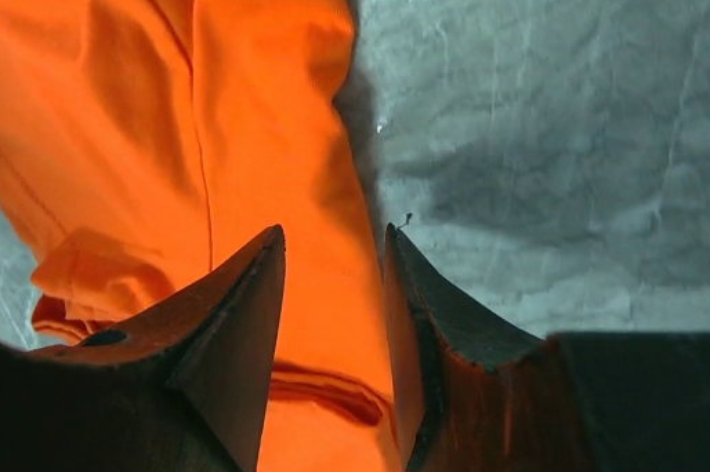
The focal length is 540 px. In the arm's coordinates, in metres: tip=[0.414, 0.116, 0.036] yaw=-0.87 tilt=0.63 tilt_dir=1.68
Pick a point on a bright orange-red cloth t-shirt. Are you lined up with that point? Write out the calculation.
Bright orange-red cloth t-shirt: at (127, 15)
Spot straight below the gripper: (364, 209)
Gap right in the picture ~ -0.069 m
Gap up in the picture ~ 0.052 m
Picture right, in the arm's axes = (cos(yaw), sin(yaw)) = (cos(-0.87), sin(-0.87)) = (0.645, -0.764)
Picture up, in the arm's axes = (-sin(yaw), cos(yaw)) = (0.764, 0.645)
Move = gap right * picture right + gap up * picture up = -0.069 * (0.645, -0.764) + 0.052 * (0.764, 0.645) = (-0.005, 0.086) m
New position = tip + move = (0.414, 0.116) + (-0.005, 0.086) = (0.409, 0.202) m
Distance to move = sqrt((-0.005)**2 + 0.086**2) = 0.086 m
Lined up (within 0.02 m)? 0.086 >= 0.02, so no
